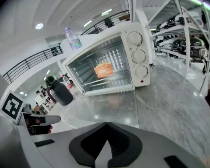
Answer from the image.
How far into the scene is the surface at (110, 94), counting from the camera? About 33.2 cm.
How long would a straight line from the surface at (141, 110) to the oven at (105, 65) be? About 26.5 cm.
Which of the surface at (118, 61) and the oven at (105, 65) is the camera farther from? The surface at (118, 61).
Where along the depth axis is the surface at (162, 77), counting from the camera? About 27.0 cm.
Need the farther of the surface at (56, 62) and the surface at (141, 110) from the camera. The surface at (56, 62).
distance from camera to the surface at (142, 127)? About 12.6 cm.
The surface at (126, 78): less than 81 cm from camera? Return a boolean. True
